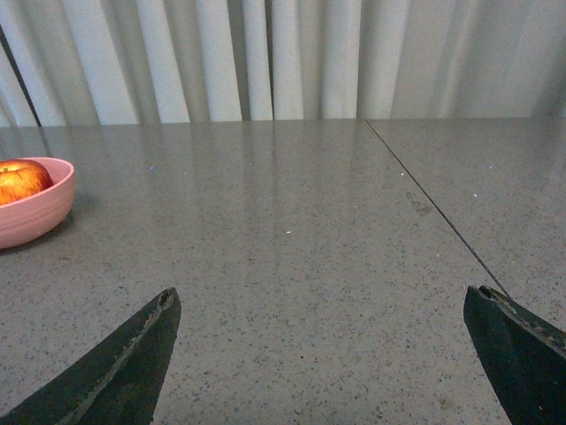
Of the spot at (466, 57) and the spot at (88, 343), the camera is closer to the spot at (88, 343).
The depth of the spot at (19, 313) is 26 cm.
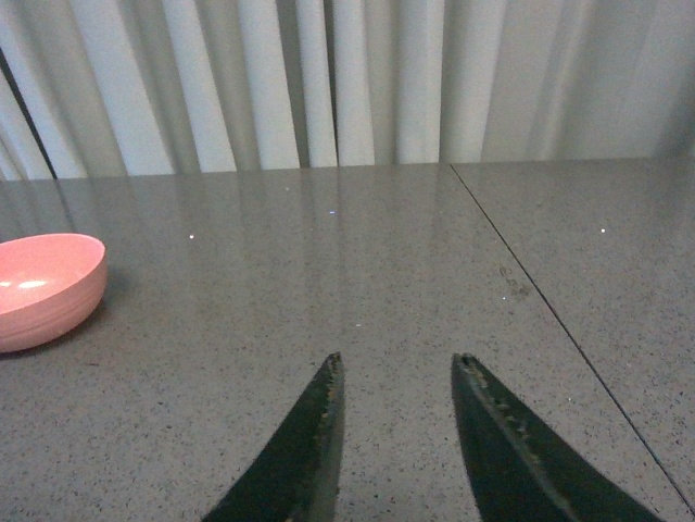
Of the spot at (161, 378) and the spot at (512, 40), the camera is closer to the spot at (161, 378).
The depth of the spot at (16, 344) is 32 cm.
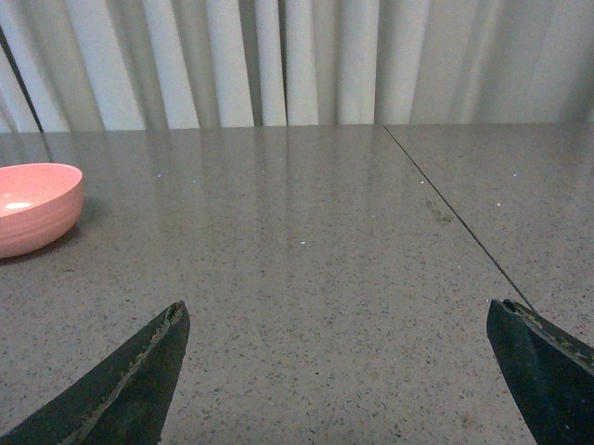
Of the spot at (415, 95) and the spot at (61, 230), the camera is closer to the spot at (61, 230).
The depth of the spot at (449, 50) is 68 cm.
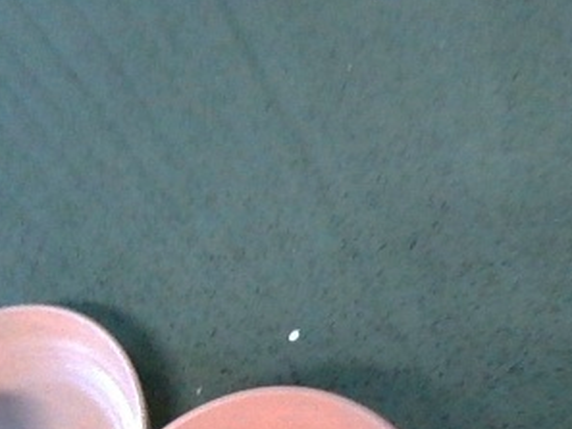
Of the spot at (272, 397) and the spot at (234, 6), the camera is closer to the spot at (272, 397).
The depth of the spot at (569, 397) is 27 cm.
